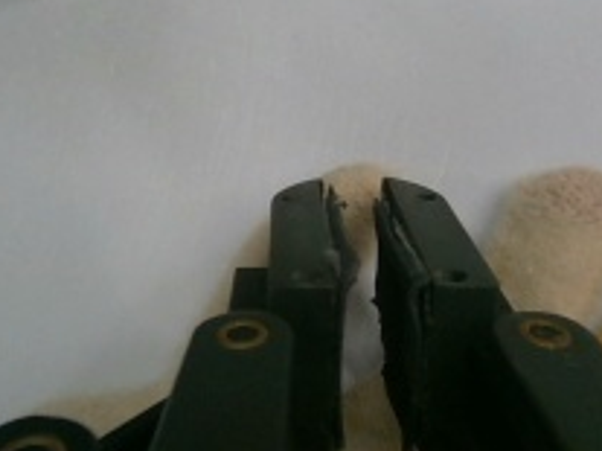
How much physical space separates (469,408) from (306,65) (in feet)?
0.319

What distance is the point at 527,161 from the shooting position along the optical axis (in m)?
0.137

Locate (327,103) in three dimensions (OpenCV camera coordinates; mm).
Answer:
(6, -28, 145)

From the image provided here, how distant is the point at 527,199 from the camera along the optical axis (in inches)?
4.78

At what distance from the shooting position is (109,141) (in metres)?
0.141

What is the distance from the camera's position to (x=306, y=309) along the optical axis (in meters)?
0.077

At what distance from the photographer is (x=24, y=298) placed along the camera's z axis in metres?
0.124

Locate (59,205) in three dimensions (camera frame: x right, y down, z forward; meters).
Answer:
(-0.051, -0.004, 0.133)

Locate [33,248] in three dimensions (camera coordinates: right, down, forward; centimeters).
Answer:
(-5.5, 0.5, 12.9)

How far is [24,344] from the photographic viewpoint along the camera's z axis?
120 mm

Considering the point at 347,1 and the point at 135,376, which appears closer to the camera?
the point at 135,376

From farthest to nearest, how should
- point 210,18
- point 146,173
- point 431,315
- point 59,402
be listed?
1. point 210,18
2. point 146,173
3. point 59,402
4. point 431,315

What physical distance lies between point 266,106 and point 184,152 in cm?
2.2

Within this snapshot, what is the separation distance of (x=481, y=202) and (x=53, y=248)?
0.089m

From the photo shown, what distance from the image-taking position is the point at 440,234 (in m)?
0.085

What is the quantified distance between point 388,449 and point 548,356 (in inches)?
1.26

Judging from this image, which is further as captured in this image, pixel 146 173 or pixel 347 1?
pixel 347 1

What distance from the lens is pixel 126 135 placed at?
14.1 centimetres

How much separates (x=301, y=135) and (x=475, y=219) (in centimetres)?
4.2

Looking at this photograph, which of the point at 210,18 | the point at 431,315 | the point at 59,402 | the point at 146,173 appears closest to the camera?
the point at 431,315

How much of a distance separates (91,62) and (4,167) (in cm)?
3.3

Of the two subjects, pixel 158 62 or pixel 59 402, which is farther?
pixel 158 62

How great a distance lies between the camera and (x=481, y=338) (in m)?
0.073
